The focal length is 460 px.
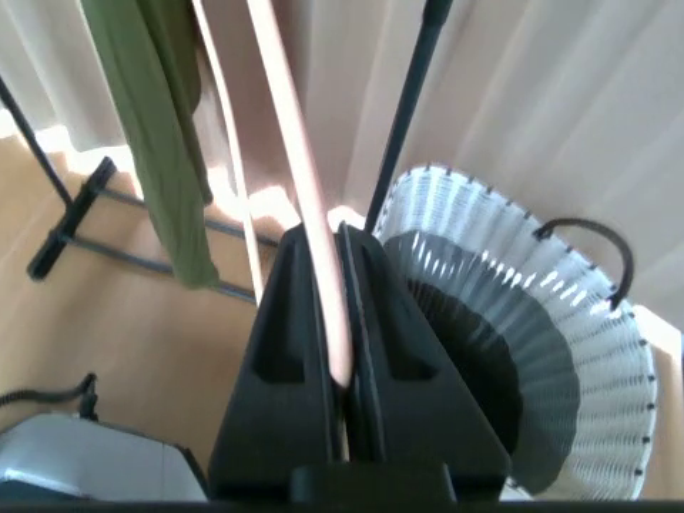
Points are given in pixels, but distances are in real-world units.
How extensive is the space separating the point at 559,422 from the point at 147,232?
95.2 centimetres

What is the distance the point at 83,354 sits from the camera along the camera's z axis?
98.1 cm

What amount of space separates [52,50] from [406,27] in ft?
2.305

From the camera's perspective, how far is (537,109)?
0.889 m

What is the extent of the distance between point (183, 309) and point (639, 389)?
2.808ft

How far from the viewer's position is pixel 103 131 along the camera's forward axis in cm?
109.5

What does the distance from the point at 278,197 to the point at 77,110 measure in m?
0.520

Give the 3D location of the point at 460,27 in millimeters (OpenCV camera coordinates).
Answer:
(187, -365, 764)

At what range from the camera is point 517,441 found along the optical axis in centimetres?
83.2

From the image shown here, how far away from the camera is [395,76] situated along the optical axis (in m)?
0.858

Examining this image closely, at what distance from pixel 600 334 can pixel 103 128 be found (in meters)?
1.111

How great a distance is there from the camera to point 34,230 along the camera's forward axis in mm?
1086

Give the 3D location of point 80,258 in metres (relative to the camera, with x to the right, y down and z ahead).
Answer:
(-0.636, 0.005, 1.073)

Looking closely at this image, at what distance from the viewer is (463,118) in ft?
3.062

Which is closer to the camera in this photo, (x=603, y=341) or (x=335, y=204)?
(x=603, y=341)

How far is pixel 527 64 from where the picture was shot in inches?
31.87

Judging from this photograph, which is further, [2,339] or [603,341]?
[2,339]

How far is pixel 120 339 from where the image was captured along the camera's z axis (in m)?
1.004

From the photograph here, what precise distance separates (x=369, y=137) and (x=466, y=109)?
0.683 feet

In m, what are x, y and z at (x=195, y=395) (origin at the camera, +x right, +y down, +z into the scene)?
(-0.314, 0.298, 0.973)

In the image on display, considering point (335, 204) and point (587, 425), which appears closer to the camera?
point (587, 425)
